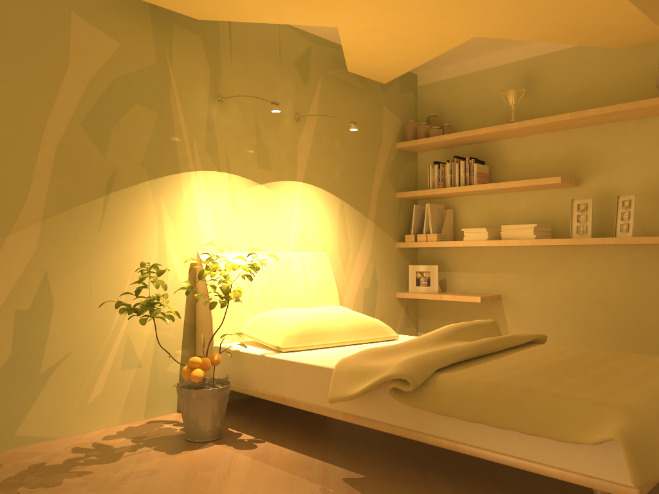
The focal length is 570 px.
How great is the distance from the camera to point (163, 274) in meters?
3.11

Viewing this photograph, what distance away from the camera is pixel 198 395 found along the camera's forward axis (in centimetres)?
261

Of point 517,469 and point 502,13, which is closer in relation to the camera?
point 517,469

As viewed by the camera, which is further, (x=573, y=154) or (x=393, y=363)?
(x=573, y=154)

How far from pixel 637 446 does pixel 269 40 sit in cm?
308

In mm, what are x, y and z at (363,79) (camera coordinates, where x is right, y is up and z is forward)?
(261, 1271, 4326)

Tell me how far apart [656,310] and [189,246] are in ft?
9.39

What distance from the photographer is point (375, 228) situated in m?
4.40

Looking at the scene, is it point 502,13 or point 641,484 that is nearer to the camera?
point 641,484

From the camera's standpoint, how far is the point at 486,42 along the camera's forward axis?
4.09m

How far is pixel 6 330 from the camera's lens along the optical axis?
2.55 meters

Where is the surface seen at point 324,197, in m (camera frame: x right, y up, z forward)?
(-0.03, 0.35, 4.00)

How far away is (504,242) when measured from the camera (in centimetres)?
393

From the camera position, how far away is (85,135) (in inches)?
111

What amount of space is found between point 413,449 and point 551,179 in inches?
81.7

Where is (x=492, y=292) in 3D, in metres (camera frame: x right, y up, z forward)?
(1.23, -0.35, 4.31)

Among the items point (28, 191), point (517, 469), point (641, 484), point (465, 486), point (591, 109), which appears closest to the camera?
point (641, 484)

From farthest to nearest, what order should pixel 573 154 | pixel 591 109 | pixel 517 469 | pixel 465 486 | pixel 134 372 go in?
pixel 573 154
pixel 591 109
pixel 134 372
pixel 517 469
pixel 465 486

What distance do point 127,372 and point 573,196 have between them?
304 centimetres

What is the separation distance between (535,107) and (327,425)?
270 cm

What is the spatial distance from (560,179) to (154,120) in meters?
2.51

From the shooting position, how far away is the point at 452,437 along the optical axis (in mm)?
2030

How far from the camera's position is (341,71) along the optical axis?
13.6 feet
